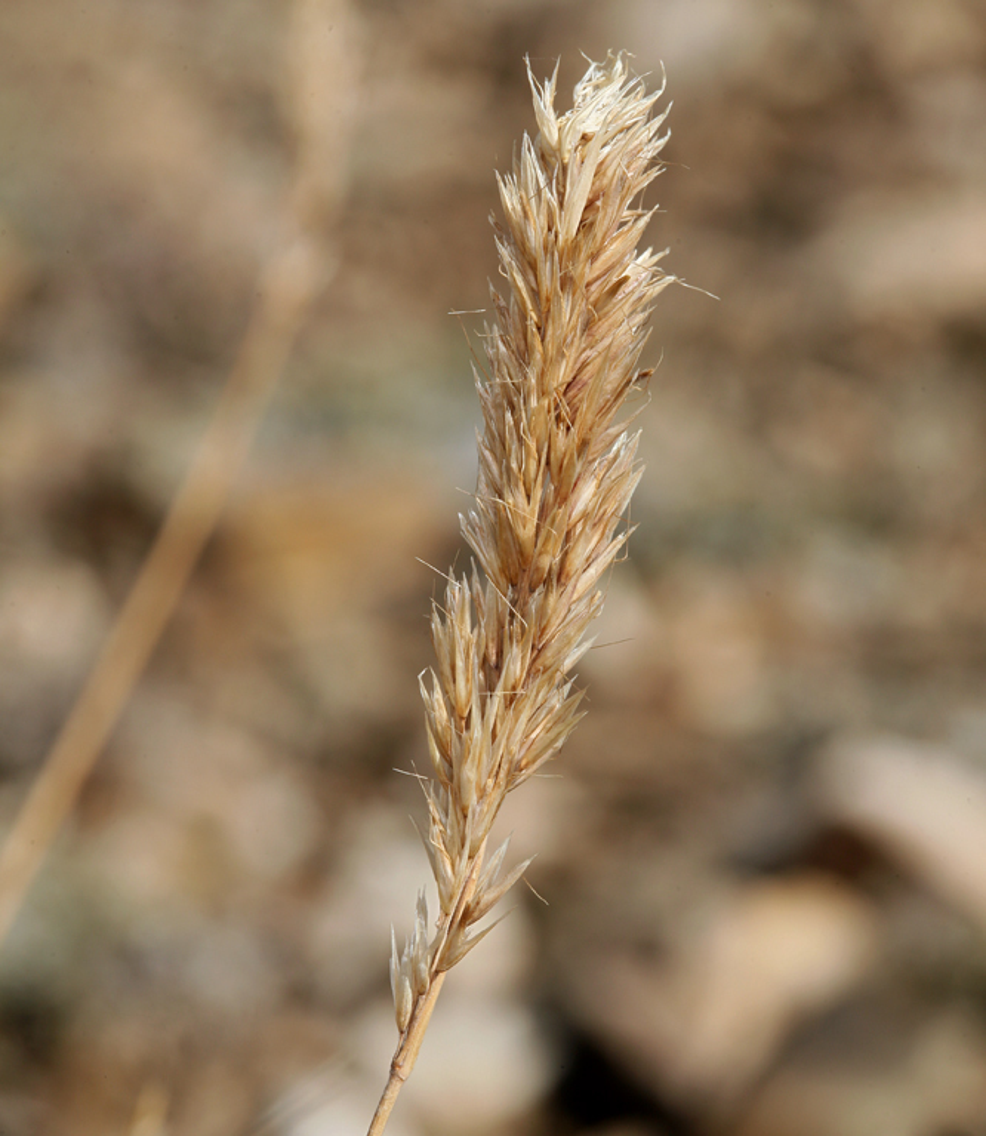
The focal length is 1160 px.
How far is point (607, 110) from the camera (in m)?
0.074
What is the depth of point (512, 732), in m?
0.074
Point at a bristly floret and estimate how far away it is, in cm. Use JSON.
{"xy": [541, 485], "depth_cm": 7.6}
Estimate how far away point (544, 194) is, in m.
0.073
